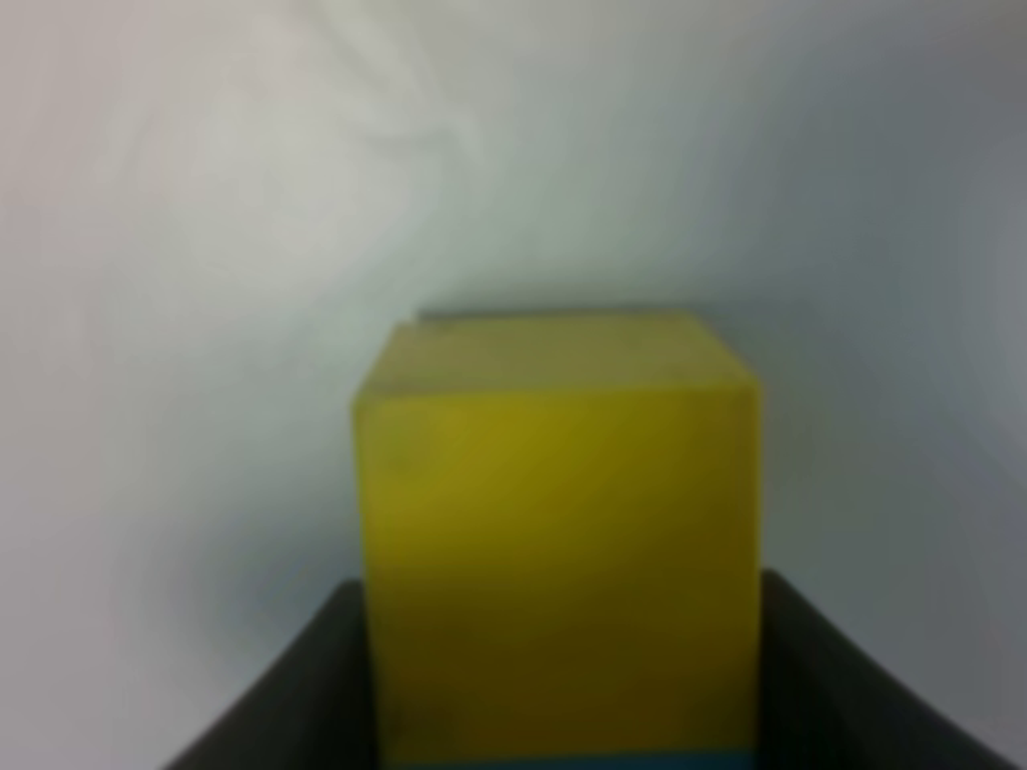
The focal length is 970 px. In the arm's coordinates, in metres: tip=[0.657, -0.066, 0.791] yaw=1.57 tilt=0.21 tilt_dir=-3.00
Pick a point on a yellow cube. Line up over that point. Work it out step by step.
Yellow cube: at (560, 531)
Spot straight below the gripper: (537, 629)
Error right in the image ≈ 0.002 m
Error up in the image ≈ 0.017 m
Image right, in the arm's axes = (cos(yaw), sin(yaw)) = (cos(1.57), sin(1.57)) = (0.001, 1.000)
Image up, in the arm's axes = (-sin(yaw), cos(yaw)) = (-1.000, 0.001)
Move = error right × image right + error up × image up = 0.002 × (0.001, 1.000) + 0.017 × (-1.000, 0.001) = (-0.017, 0.002) m
New position = tip + move = (0.657, -0.066) + (-0.017, 0.002) = (0.640, -0.064) m
Length of the move = √((-0.017)² + 0.002²) = 0.017 m
Lined up before the move (within 0.02 m)? 0.017 < 0.02, so yes
